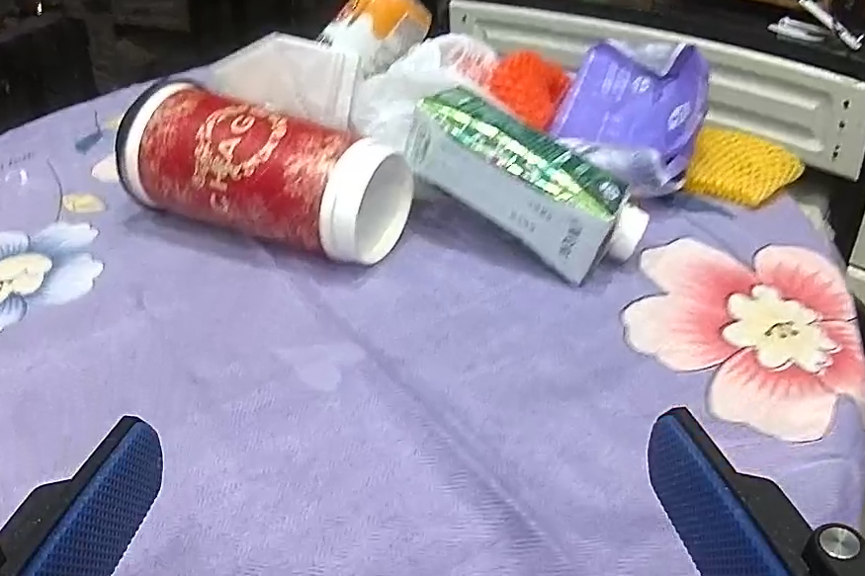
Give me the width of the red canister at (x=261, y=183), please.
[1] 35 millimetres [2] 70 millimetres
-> [2]
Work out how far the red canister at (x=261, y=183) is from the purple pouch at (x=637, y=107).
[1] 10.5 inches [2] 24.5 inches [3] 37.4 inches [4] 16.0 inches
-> [1]
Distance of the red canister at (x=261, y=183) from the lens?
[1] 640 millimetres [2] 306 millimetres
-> [2]
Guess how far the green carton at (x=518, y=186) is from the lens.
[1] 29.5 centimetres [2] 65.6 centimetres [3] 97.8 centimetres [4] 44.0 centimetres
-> [1]
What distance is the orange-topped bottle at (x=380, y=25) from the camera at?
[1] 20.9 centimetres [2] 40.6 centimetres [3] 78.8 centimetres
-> [2]
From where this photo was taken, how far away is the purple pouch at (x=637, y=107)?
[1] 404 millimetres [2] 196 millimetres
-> [1]
